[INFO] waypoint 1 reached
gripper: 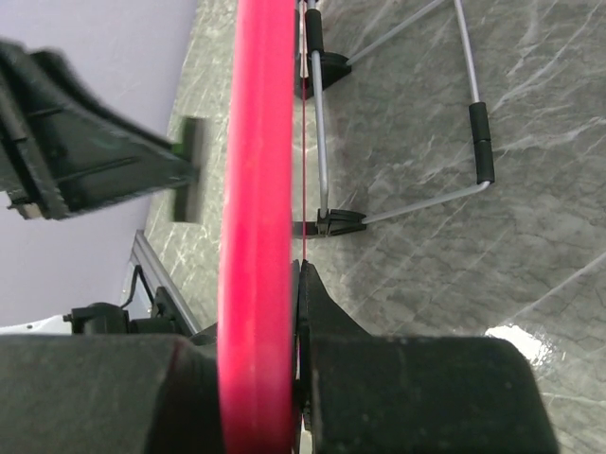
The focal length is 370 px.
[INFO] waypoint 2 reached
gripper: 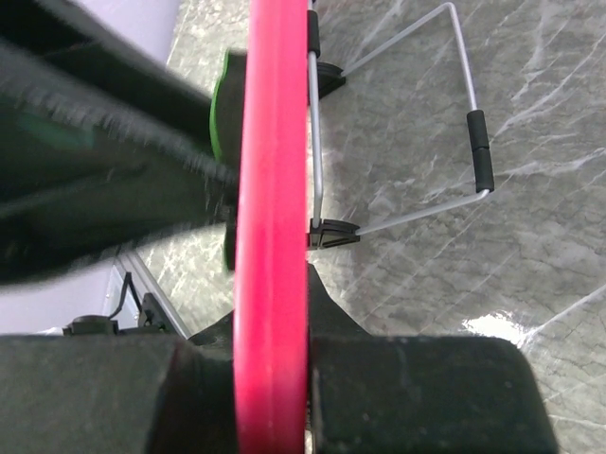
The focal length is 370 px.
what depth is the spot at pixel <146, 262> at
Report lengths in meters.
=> 0.660 metres
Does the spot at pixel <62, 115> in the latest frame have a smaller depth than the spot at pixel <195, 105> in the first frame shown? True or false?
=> true
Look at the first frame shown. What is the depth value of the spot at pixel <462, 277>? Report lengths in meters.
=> 0.248 metres
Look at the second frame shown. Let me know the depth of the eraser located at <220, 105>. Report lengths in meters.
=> 0.110 metres
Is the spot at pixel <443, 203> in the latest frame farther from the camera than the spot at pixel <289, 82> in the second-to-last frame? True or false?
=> true
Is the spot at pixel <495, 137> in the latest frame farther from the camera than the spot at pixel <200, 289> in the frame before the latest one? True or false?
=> false
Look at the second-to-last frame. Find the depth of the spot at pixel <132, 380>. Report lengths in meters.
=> 0.031 metres
